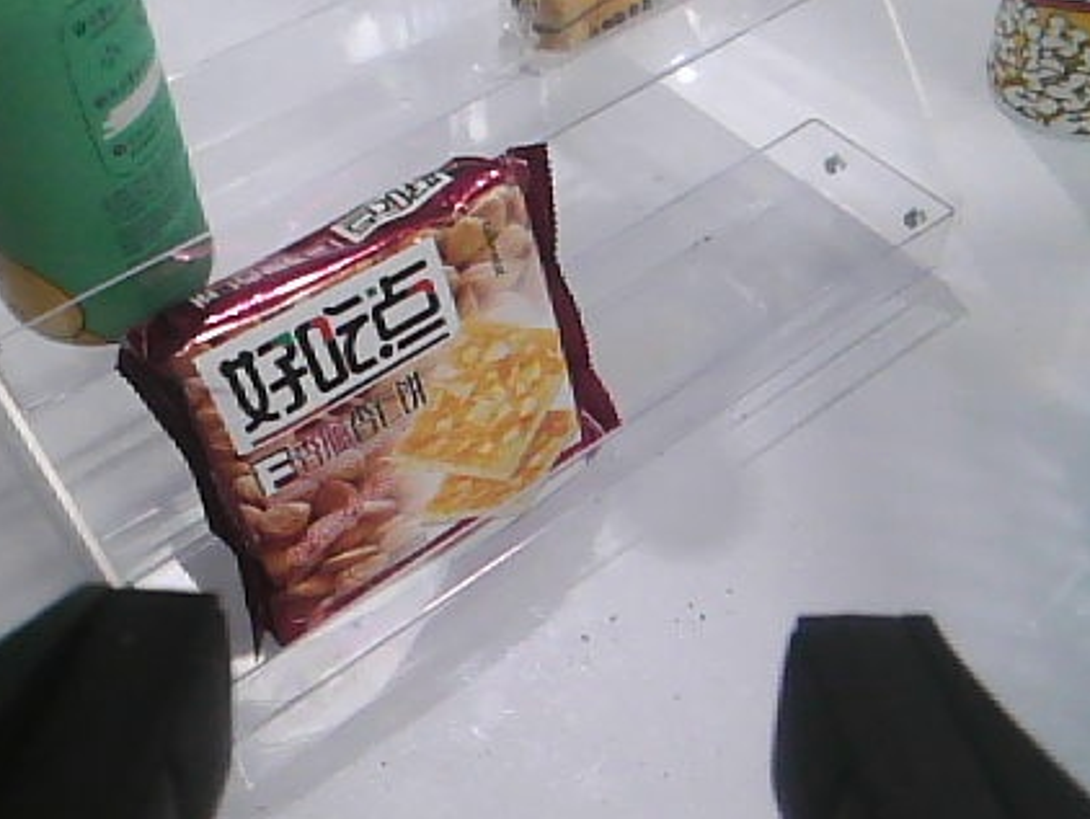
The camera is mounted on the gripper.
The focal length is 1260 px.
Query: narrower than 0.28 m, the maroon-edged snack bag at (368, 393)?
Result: yes
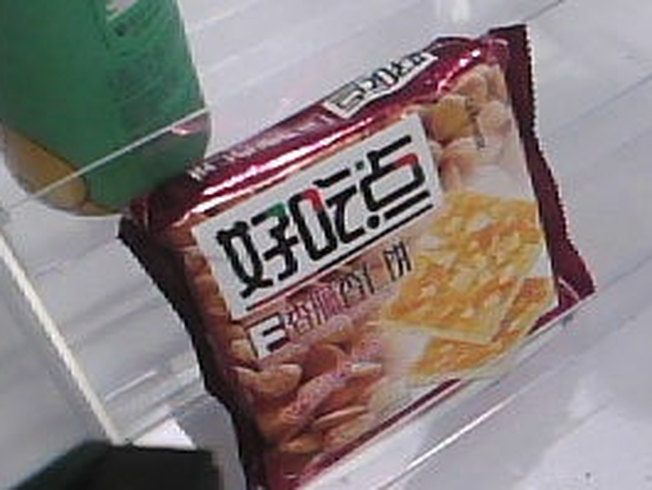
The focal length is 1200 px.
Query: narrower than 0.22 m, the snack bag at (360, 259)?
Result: yes
